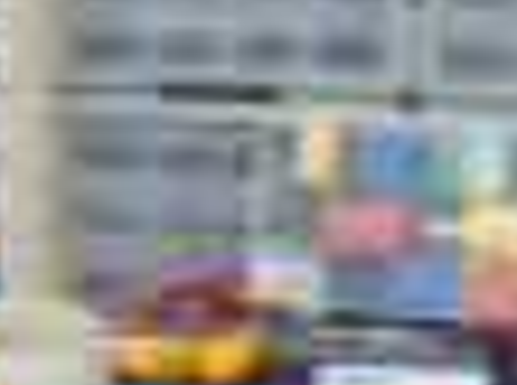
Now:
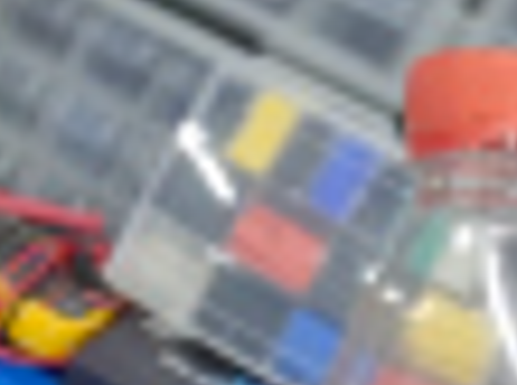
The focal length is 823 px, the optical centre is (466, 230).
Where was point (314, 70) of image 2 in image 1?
[327, 93]
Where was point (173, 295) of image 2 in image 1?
[303, 290]
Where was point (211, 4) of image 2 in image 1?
[230, 81]
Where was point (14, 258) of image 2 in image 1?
[178, 319]
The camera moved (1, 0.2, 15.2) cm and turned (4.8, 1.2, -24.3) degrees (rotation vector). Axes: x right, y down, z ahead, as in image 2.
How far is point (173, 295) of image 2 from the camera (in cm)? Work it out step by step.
Match in image 1: (303, 290)
Lens distortion: too large to triangulate
Estimated depth ≈ 39.8 cm
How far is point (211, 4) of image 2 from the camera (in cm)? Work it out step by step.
Match in image 1: (230, 81)
Lens distortion: too large to triangulate
Estimated depth ≈ 44.4 cm
